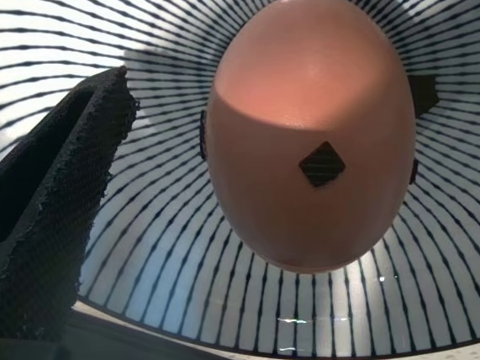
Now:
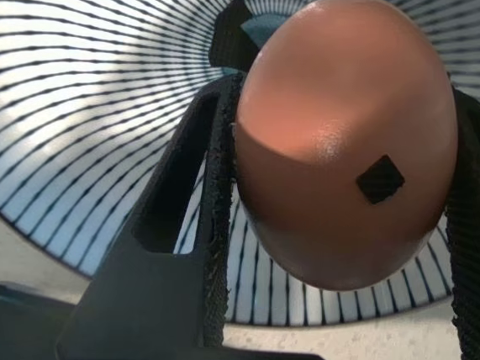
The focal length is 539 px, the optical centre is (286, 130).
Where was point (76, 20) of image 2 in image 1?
[70, 21]
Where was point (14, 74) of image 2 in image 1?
out of view
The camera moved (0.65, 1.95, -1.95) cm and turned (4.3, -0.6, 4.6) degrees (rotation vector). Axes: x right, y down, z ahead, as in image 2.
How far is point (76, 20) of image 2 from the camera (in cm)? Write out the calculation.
Same point in image 1: (70, 21)
Lens distortion: small
Corrected for the turn = (70, 21) rotated by (-4.3, 0.6, -4.6) degrees = (73, 80)
Disparity in y = 80 - 20 = 60 px
Pixels from centre = 80 - 130 = -50 px
Depth = (focal length × move down - pixels from centre × move ahead) / disparity = (539 × 1.95 - (-50) × (-1.95)) / 60 = (1051.05 - 97.5) / 60 = 953.55 / 60 = 15.9 cm
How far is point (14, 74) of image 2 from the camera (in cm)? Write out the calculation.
Same point in image 1: out of view, so can't triangulate
Depth by eye ≈ 16.2 cm
